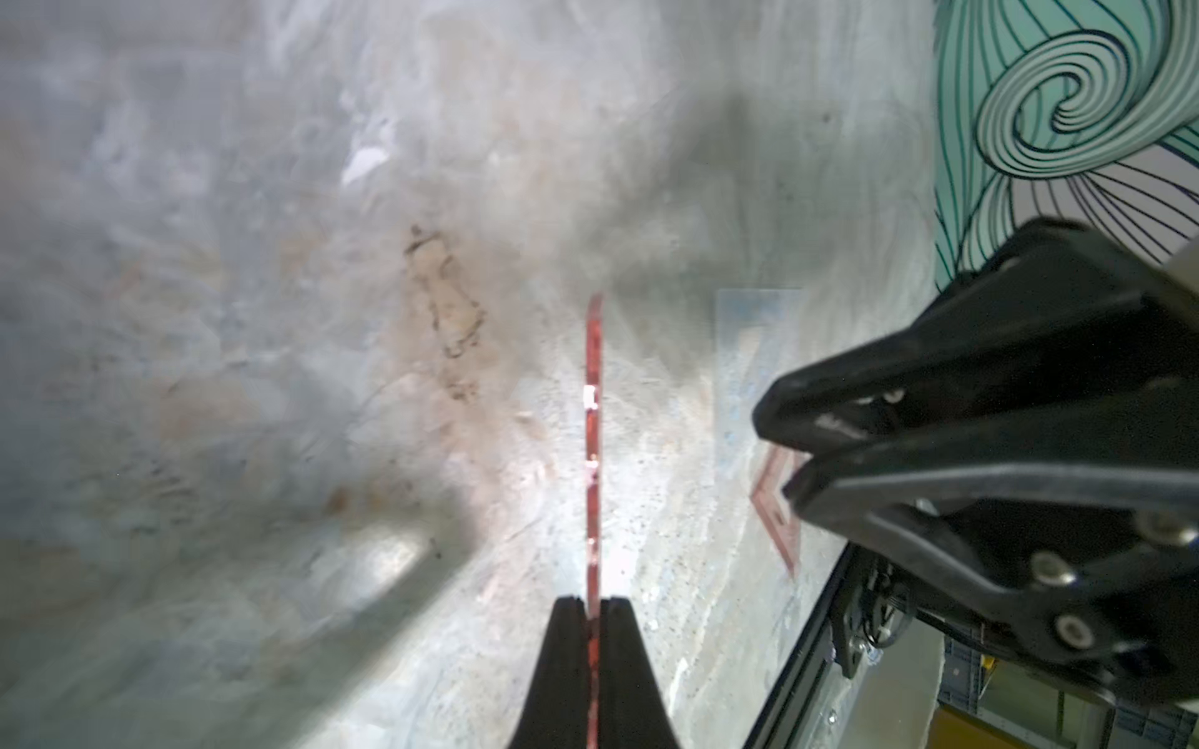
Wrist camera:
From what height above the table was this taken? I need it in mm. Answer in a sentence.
The camera is at 100 mm.
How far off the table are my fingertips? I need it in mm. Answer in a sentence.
I'd estimate 33 mm.
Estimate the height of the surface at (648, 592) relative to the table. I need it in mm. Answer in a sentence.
It's 0 mm up.
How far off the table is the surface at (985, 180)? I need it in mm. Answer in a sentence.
It's 30 mm up.
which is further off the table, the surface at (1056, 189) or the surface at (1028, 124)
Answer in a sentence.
It's the surface at (1056, 189).
